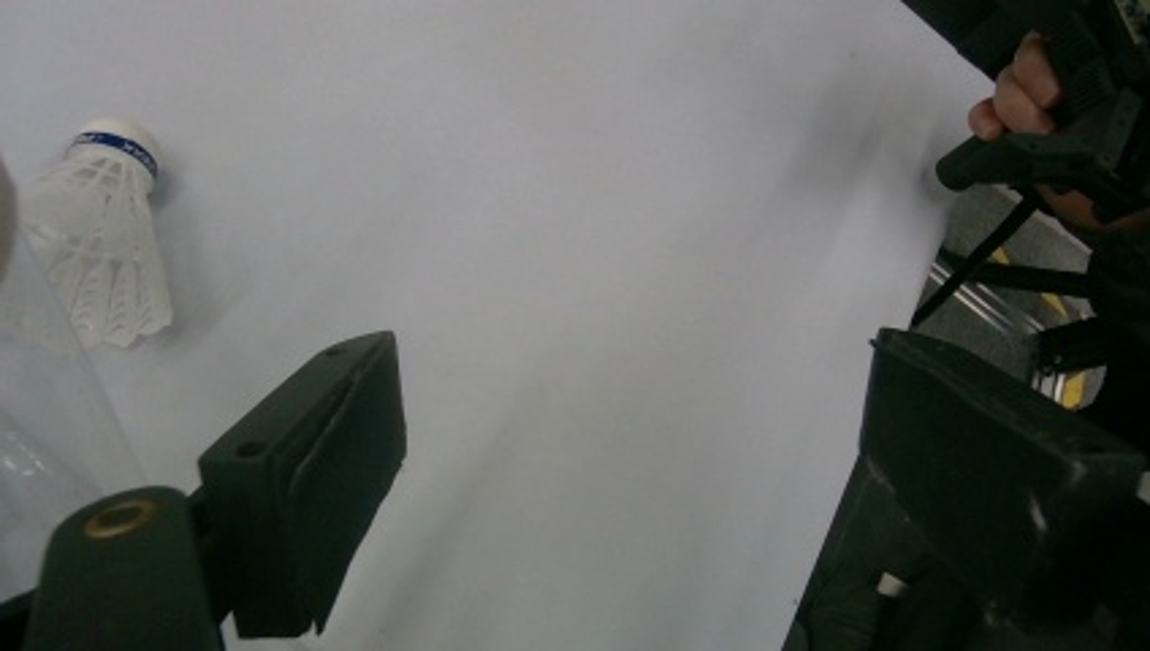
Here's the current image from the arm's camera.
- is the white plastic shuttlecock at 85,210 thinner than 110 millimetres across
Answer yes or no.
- yes
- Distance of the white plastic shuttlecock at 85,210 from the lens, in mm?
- The depth is 209 millimetres.
